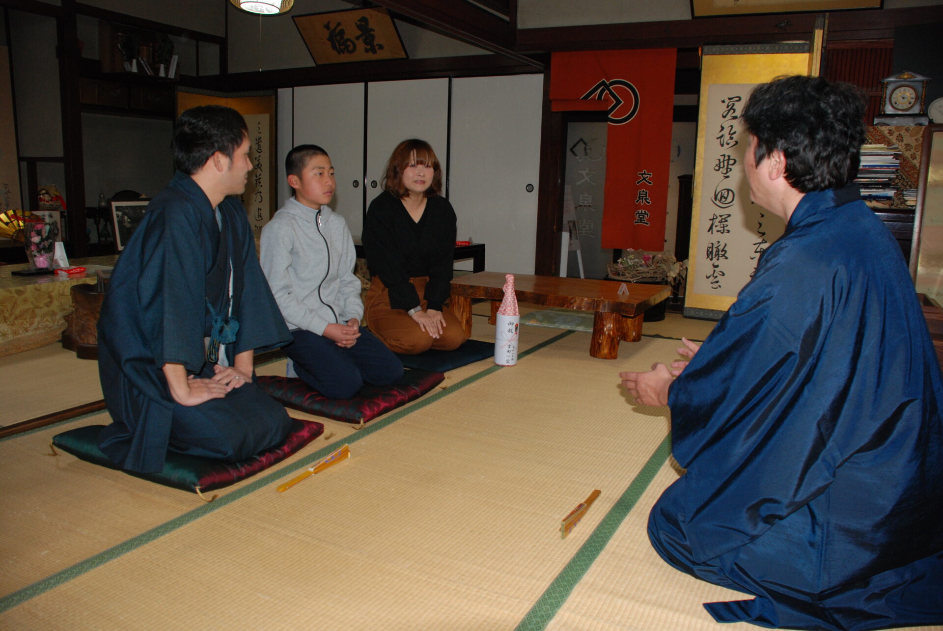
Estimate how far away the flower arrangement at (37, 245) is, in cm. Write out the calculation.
Endpoints: (39, 221), (39, 268)
Physical size ~ 28.0 cm
Size in pixels = 268 - 221 = 47 px
Focal length ~ 670 px
Depth = focal length * physical size / size in pixels = 670 * 28.0 / 47 = 399.1 cm
